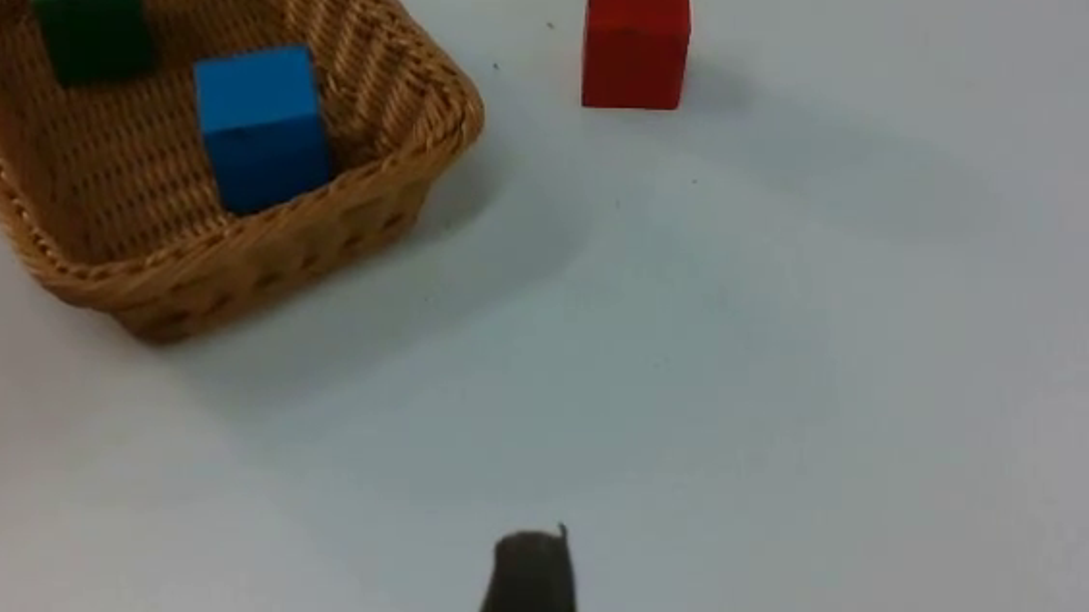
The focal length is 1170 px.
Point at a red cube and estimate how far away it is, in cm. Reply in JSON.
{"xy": [634, 35], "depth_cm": 55.6}
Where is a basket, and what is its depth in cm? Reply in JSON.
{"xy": [435, 109], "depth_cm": 50.8}
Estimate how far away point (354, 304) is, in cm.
50.7
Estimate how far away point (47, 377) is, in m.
0.48
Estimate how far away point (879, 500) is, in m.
0.44
